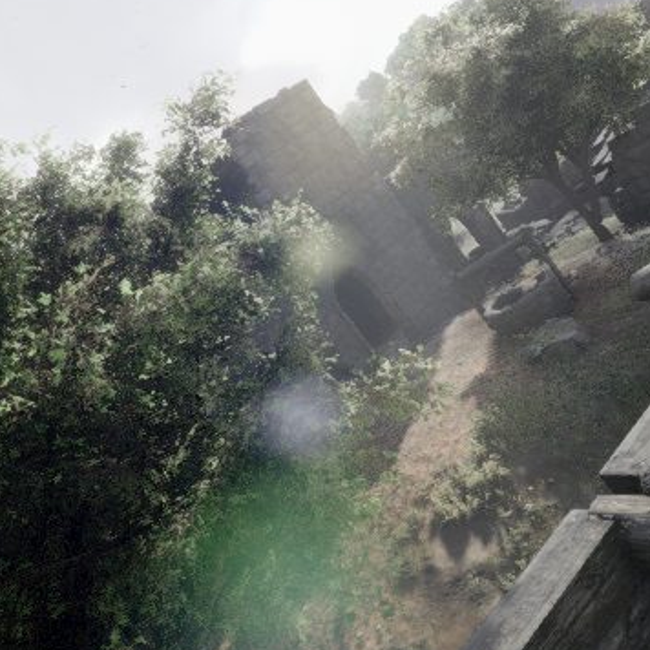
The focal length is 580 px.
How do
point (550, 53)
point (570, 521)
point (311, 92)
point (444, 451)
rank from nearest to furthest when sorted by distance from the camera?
point (570, 521)
point (444, 451)
point (550, 53)
point (311, 92)

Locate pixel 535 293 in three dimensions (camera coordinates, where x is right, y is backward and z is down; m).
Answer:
(4.86, -13.62, -0.75)

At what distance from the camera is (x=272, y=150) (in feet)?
64.6

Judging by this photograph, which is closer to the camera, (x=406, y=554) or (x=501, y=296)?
(x=406, y=554)

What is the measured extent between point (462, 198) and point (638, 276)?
899cm

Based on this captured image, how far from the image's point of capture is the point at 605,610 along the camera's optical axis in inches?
135

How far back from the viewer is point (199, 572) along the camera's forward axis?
4091 mm

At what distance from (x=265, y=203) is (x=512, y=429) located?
1195 centimetres

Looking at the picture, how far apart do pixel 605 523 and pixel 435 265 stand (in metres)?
18.6

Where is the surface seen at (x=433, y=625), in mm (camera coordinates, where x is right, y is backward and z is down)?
(1385, -7534, 3839)

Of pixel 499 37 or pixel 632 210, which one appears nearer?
pixel 499 37

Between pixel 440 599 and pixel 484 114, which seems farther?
pixel 484 114

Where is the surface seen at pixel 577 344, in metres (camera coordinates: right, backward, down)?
(4.83, -11.30, 0.36)

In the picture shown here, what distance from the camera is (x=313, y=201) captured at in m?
19.9

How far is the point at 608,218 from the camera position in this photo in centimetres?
2246

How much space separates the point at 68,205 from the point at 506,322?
33.0 feet

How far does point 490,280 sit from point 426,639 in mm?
20957

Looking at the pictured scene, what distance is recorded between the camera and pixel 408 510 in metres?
9.42

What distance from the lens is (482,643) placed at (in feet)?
11.1

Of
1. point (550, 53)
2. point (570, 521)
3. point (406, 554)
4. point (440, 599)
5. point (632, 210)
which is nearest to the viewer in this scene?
point (570, 521)

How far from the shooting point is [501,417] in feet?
32.3

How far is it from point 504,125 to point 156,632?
1285cm

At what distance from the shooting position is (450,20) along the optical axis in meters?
14.1
